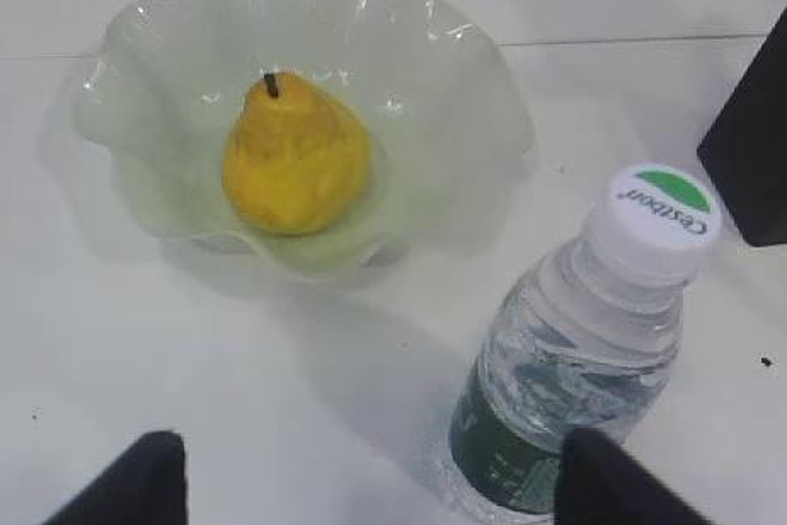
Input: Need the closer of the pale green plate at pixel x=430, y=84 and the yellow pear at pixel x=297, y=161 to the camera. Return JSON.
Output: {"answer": "yellow pear"}
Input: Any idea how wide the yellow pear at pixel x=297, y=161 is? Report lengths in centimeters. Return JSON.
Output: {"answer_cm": 6.7}
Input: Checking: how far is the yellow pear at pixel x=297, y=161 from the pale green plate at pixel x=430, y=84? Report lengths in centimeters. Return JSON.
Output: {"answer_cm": 12.1}
